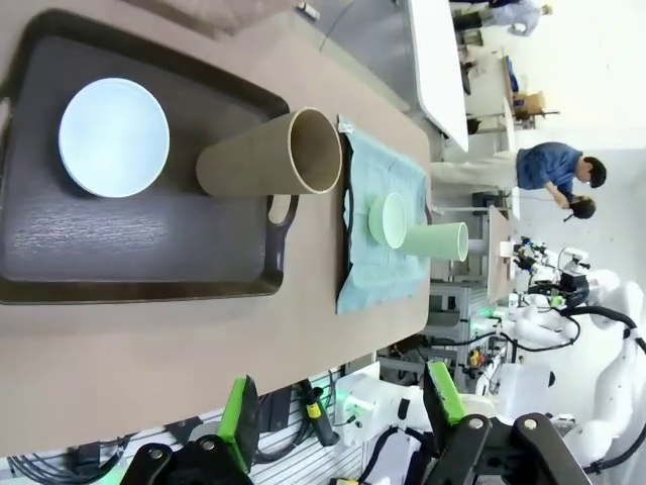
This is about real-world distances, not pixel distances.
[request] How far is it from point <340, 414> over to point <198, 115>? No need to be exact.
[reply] Straight line: 87 cm.
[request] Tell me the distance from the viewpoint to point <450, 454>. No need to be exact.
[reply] About 8 cm.
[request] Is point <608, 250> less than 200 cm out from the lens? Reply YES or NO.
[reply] NO
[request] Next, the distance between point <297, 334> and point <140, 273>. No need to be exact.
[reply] Estimated: 35 cm.
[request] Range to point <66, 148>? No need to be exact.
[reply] 26 cm or so.
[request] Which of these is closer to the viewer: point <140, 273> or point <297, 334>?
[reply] Point <140, 273> is closest.
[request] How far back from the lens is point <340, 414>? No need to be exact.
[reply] About 98 cm from the camera.
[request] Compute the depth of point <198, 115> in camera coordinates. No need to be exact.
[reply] Roughly 45 cm.
